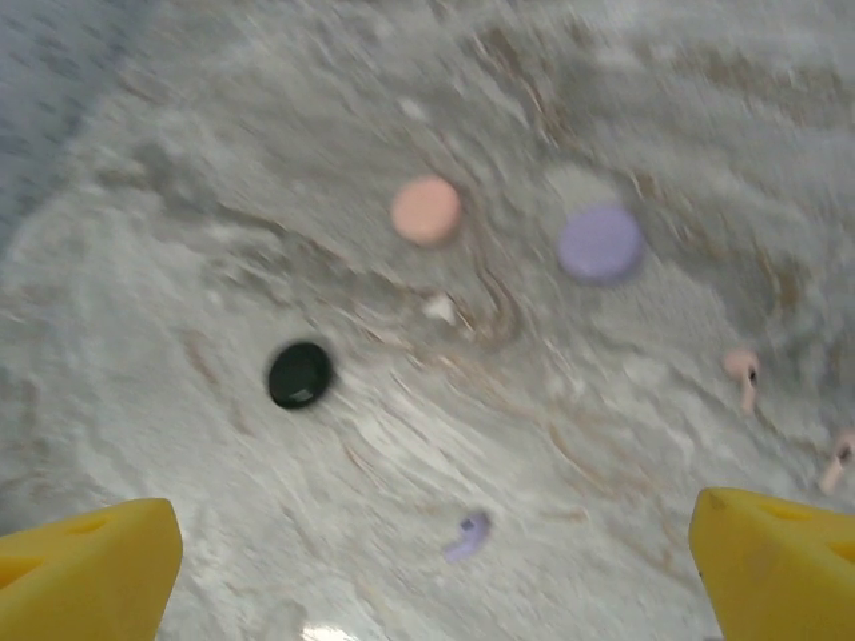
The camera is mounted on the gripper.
With x increasing toward the image's left edge, which of the black disc at pixel 301,370 or the purple disc at pixel 601,243 has the smaller x? -> the purple disc
Sweeping your eyes across the image from right to left, which do you reach first, the small pinkish earbud at pixel 740,363 or the purple disc at pixel 601,243? -> the small pinkish earbud
If the robot was trying to centre the small pinkish earbud at pixel 740,363, did its aim overshoot to the left? -> yes
If someone wants to set a spoon beside the black disc at pixel 301,370 on the side opposite the gripper, which side, left or right, in the camera's view should they use? -> left
